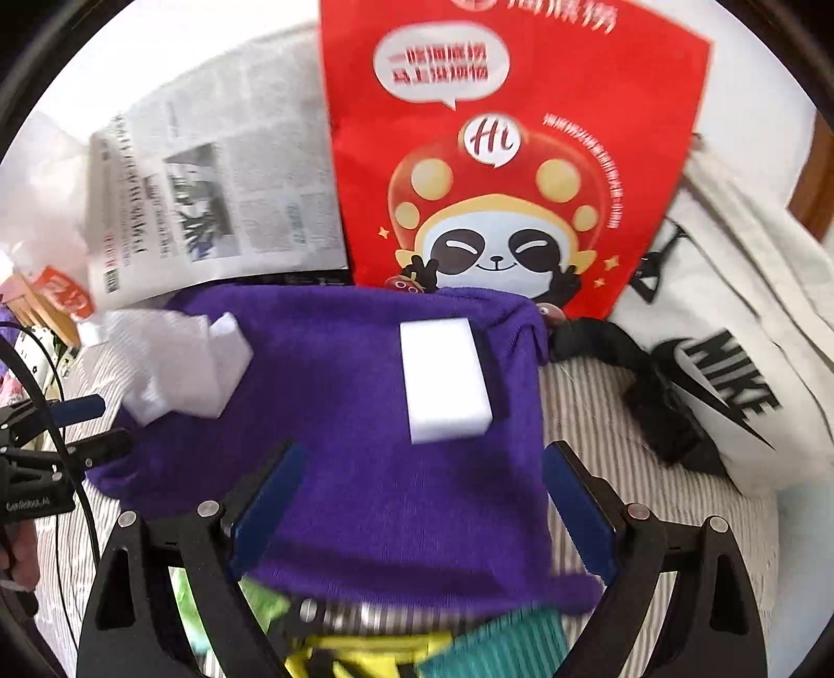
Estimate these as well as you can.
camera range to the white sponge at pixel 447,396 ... 20 cm
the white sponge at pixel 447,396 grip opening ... 5 cm
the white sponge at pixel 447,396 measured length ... 8 cm
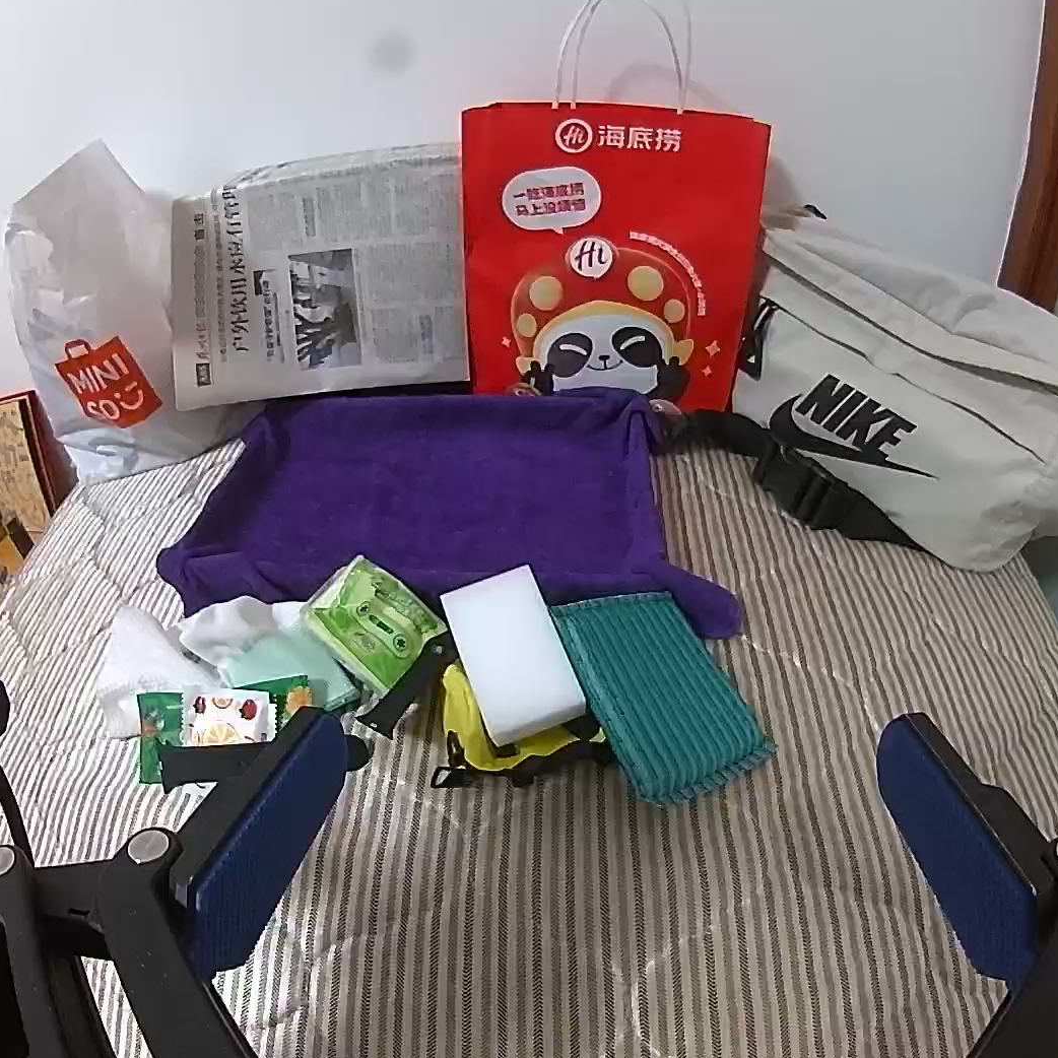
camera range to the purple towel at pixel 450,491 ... 47 cm
